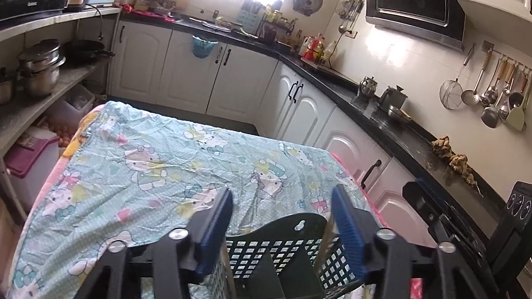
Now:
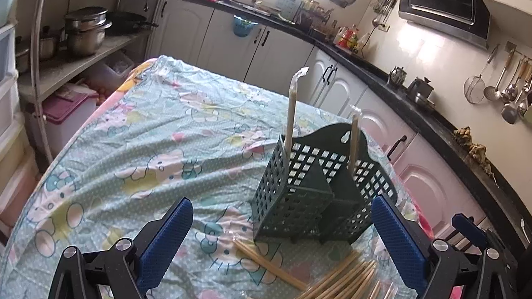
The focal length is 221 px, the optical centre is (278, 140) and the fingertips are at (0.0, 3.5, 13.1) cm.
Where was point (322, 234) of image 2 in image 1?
out of view
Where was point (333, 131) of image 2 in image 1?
[285, 223]
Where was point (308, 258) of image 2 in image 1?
out of view
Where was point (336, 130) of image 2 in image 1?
[288, 221]
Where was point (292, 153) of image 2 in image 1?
[237, 249]
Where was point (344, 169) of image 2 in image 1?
[301, 252]
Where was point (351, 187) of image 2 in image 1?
[309, 273]
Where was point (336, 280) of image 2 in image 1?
out of view
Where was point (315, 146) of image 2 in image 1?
[264, 239]
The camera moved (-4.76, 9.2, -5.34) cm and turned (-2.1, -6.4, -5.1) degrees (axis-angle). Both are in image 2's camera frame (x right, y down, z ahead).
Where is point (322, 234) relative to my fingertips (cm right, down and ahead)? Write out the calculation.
Match in image 1: out of view, so can't triangulate
Estimated depth ≈ 29.4 cm
Right of the camera ≈ 6.3 cm
Down from the camera ≈ 13.6 cm
From the fingertips = (right, down, depth) - fingertips = (6.3, 13.6, 29.4) - (0.0, 3.5, 13.1) = (6.3, 10.1, 16.3) cm
Between the fingers? no
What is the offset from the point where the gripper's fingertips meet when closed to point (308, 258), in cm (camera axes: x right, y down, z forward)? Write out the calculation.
Match in image 1: out of view, so can't triangulate
Estimated depth ≈ 27.0 cm
Right of the camera ≈ 4.1 cm
Down from the camera ≈ 16.3 cm
From the fingertips = (right, down, depth) - fingertips = (4.1, 16.3, 27.0) - (0.0, 3.5, 13.1) = (4.1, 12.8, 13.9) cm
Between the fingers? no
